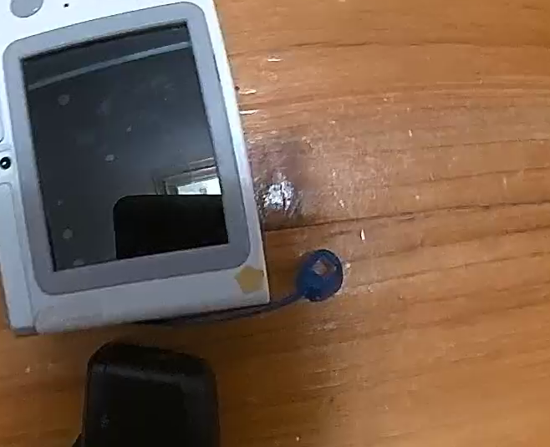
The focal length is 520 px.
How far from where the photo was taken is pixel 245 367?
0.406 feet

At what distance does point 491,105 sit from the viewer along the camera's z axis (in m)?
0.136

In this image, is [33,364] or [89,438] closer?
[89,438]

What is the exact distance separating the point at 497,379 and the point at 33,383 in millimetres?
127

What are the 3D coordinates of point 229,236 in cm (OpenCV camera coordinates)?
(-0.9, 0.2, 10.0)

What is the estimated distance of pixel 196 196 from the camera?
0.100 metres

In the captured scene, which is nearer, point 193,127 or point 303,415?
point 193,127

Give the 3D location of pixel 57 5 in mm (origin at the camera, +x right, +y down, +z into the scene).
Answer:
(-42, -50, 99)

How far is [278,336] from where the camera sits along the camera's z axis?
0.411 ft

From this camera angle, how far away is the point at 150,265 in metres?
0.098

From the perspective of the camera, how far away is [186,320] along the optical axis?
0.119 meters

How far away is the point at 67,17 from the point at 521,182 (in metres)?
0.121

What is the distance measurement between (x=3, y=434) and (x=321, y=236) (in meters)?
0.099

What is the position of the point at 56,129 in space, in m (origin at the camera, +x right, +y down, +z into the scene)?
(-0.042, -0.021, 0.097)

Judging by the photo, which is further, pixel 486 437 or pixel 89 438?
pixel 486 437

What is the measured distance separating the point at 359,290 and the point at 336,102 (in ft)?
0.155

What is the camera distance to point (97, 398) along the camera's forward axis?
3.84 inches

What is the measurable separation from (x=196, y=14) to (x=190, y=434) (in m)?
0.088

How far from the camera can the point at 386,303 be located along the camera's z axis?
0.129 m

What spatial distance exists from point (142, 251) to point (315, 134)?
0.180 ft

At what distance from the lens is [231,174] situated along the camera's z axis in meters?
0.101
